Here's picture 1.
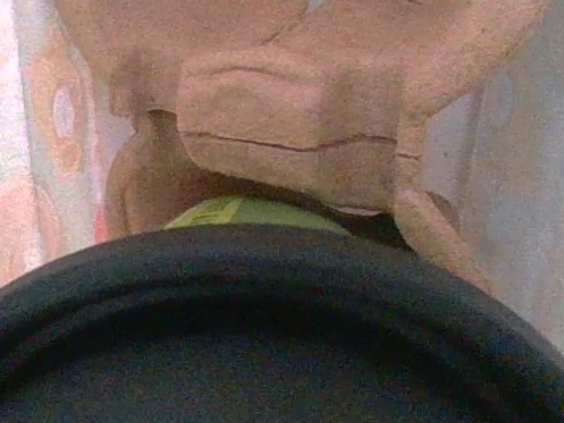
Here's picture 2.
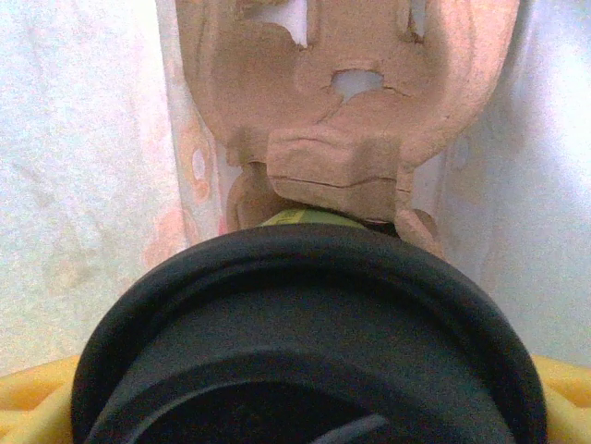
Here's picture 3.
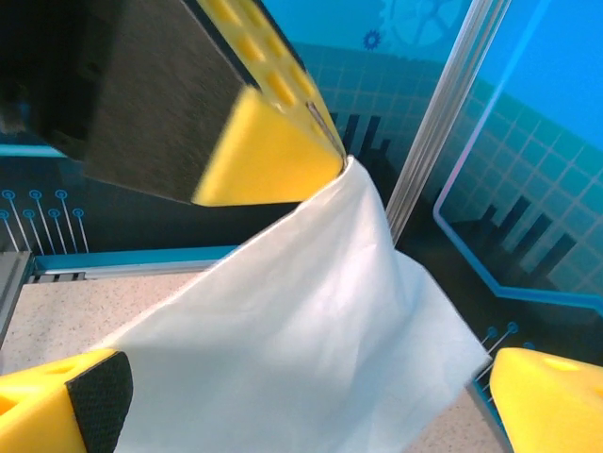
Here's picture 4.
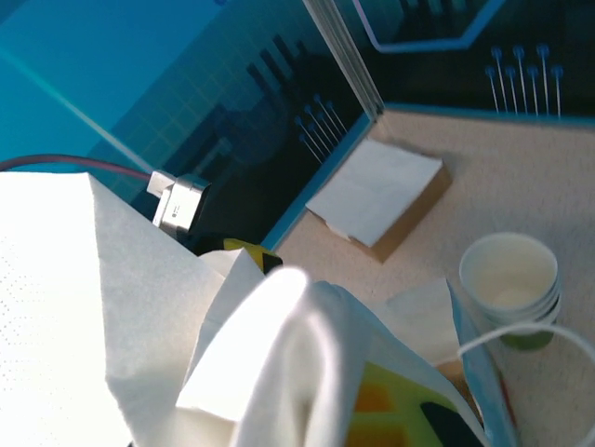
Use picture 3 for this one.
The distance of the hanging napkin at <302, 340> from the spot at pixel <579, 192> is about 51.8 centimetres.
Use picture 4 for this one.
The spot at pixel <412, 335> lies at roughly 31.9 centimetres from the camera.
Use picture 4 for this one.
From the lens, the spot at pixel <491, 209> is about 60.5 centimetres away.
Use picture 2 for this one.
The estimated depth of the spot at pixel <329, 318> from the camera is 5.5 centimetres.
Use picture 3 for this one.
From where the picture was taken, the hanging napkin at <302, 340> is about 12.1 centimetres away.
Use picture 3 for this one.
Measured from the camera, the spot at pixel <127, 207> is 65.9 centimetres away.
